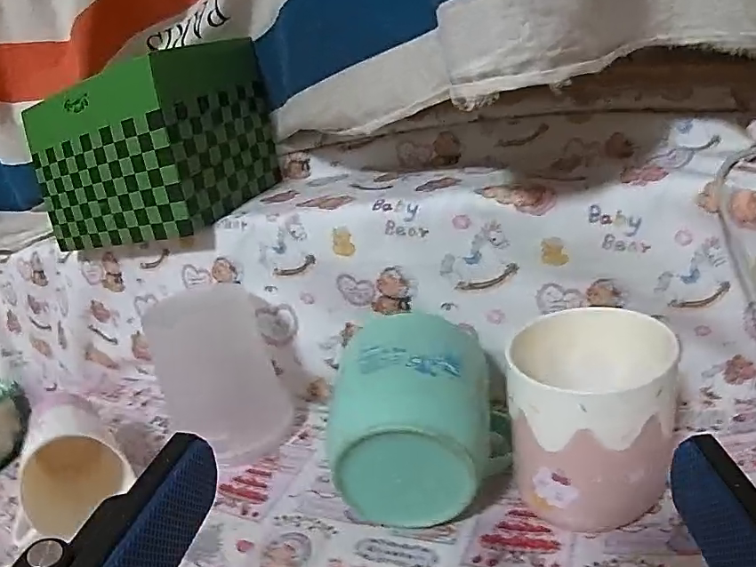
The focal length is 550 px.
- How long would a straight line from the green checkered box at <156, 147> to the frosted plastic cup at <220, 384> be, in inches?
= 6.6
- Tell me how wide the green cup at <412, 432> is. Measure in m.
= 0.083
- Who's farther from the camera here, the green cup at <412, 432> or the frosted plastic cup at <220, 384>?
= frosted plastic cup
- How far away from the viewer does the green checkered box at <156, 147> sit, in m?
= 0.330
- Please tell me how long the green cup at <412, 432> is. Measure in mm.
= 117
